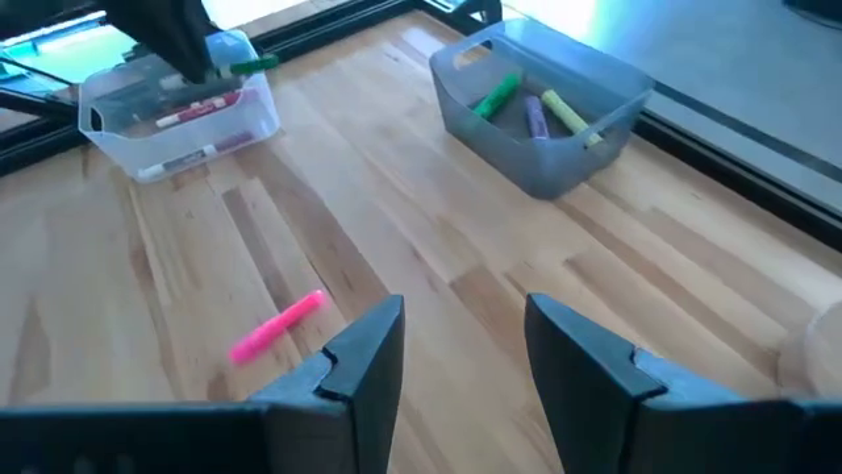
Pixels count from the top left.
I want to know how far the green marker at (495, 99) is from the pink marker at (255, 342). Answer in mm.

Roughly 363 millimetres.

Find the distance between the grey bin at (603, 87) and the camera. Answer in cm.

Around 44.7 centimetres.

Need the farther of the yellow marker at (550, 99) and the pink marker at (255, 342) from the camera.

I'd go with the yellow marker.

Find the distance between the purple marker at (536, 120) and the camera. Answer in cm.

Depth: 46.3 centimetres.

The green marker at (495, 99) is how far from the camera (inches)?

That's 19.7 inches.

